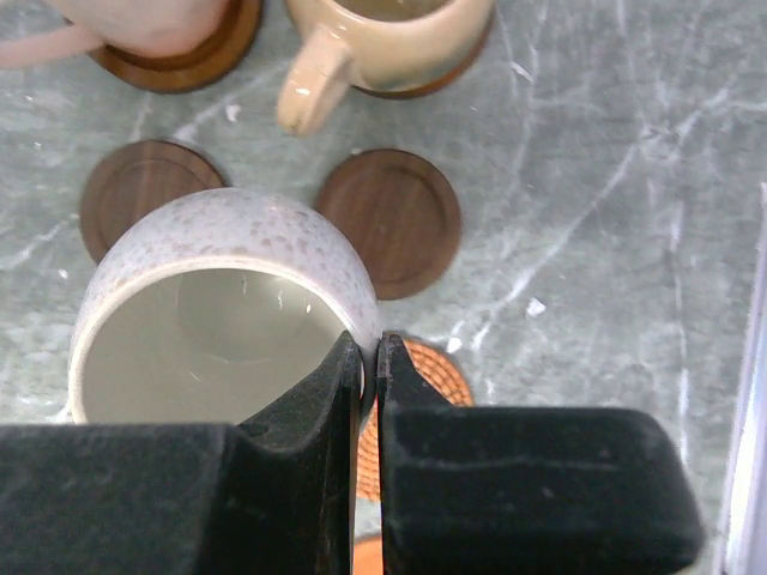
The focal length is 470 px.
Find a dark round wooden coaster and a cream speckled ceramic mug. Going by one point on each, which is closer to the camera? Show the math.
Dark round wooden coaster: pixel (392, 204), depth: about 28.2 cm
Cream speckled ceramic mug: pixel (224, 296), depth: about 19.8 cm
Depths: 19.8 < 28.2
Answer: cream speckled ceramic mug
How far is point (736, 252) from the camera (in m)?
0.302
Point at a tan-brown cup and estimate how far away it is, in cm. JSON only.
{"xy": [368, 44], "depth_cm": 19.4}
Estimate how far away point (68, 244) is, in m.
0.280
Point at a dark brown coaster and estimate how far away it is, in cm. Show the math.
Pixel: (193, 71)
Opposite edges: (121, 79), (257, 29)
Span in the image = sqrt((257 - 121)^2 + (79 - 29)^2) = 145 px
Physical span: about 8.2 cm
Depth = focal length * physical span / span in the image = 470 * 8.2 / 145 = 26.6 cm
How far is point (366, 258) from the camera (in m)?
0.285
